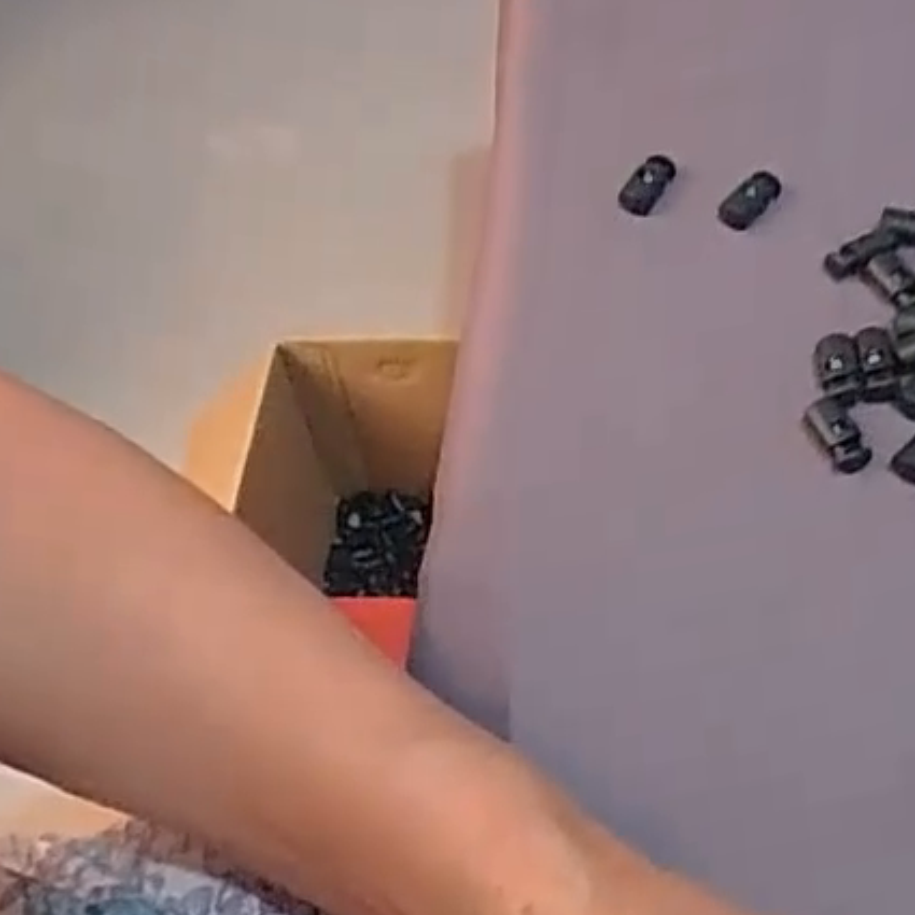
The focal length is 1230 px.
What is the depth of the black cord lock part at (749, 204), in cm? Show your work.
Endpoints: (775, 175), (724, 226)
True size ≈ 2.2 cm
Apparent size = √((775 − 724)² + (226 − 175)²) = 72 px
Distance = focal length × true size / apparent size = 1230 × 2.2 / 72 = 37.6 cm
